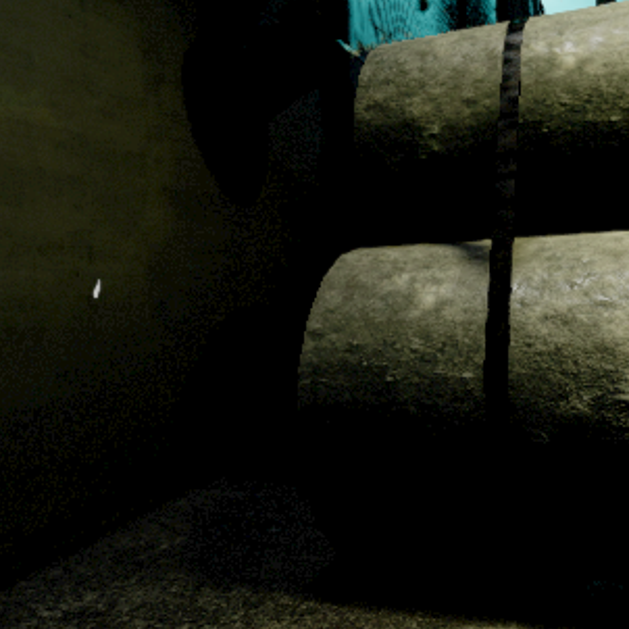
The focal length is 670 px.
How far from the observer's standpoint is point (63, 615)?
408cm

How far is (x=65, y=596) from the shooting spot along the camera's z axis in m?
4.31

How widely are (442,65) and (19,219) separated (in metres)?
3.16

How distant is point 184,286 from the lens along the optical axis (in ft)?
21.1

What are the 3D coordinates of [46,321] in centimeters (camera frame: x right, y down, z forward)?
(-188, 0, 507)

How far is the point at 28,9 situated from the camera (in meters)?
4.85

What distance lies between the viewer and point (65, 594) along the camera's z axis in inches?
171

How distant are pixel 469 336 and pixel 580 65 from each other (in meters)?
2.01

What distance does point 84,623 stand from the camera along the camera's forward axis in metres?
3.96

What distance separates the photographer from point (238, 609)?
393 cm

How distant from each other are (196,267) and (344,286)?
2811mm

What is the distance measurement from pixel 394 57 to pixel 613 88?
1.67 metres

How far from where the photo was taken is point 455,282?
3813mm

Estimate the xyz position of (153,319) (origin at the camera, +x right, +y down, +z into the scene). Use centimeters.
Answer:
(-137, -1, 607)

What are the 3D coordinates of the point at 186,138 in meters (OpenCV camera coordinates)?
(-1.20, -1.74, 6.45)

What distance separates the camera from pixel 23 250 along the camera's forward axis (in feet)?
16.0
